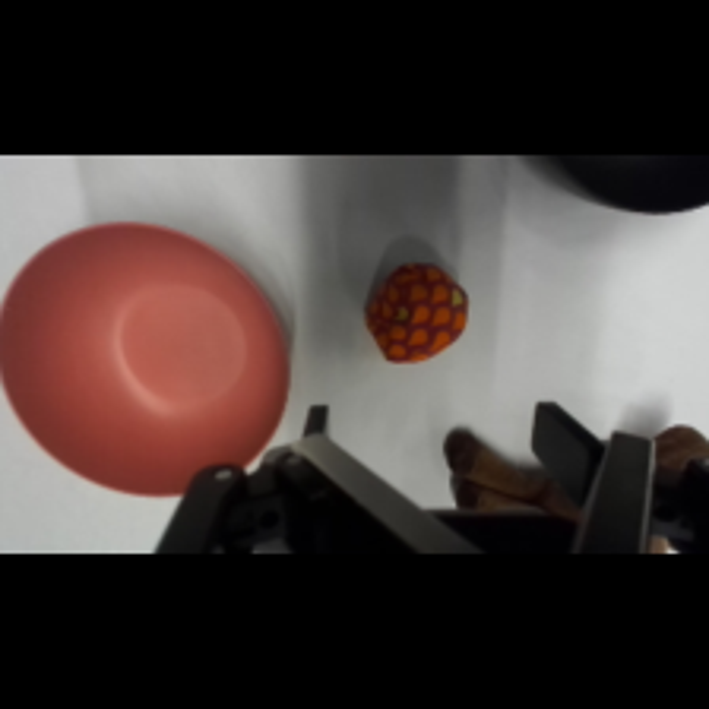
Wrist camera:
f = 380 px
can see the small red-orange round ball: Y
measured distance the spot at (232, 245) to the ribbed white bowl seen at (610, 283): No ribbed white bowl in view
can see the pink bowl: Y
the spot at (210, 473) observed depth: 4.0 in
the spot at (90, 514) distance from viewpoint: 12.7 in
